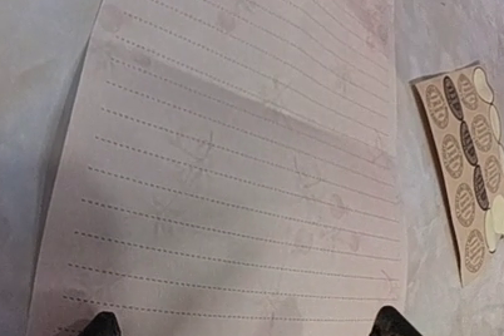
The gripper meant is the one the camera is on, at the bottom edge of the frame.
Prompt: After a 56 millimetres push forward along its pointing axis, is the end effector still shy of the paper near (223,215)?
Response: no

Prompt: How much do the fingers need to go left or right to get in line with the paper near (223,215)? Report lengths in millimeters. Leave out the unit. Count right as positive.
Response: -6

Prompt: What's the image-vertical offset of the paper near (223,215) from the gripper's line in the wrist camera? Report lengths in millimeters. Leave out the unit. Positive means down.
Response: -3

